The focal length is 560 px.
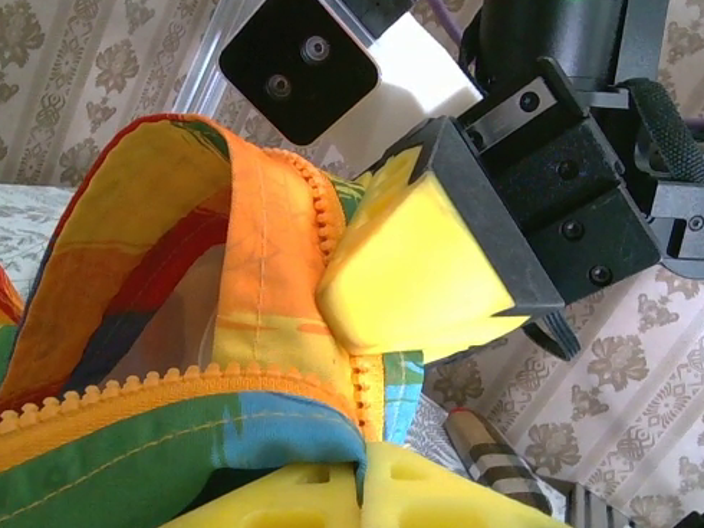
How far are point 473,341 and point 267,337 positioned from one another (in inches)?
2.18

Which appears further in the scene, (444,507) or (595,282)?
(595,282)

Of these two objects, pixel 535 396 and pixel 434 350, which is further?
pixel 535 396

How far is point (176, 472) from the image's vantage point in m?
0.079

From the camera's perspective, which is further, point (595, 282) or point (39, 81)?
point (39, 81)

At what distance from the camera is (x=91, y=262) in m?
0.150

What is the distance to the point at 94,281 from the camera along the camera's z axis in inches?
6.03

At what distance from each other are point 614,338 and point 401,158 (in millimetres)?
596

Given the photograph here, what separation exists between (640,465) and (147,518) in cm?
71.7

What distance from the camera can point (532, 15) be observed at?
0.212m

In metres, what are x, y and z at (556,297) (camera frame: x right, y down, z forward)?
(0.051, 0.008, 0.140)

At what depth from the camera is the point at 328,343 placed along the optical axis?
0.352 ft

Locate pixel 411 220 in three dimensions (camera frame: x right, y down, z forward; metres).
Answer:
(0.012, -0.009, 0.115)

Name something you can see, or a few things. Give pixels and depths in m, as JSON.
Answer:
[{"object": "zipper", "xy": [104, 420], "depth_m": 0.080}]

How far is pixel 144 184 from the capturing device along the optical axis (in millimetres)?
144

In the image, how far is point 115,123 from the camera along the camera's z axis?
757mm

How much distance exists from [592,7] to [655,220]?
8.6 centimetres

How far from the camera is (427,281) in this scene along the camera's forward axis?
0.374 ft
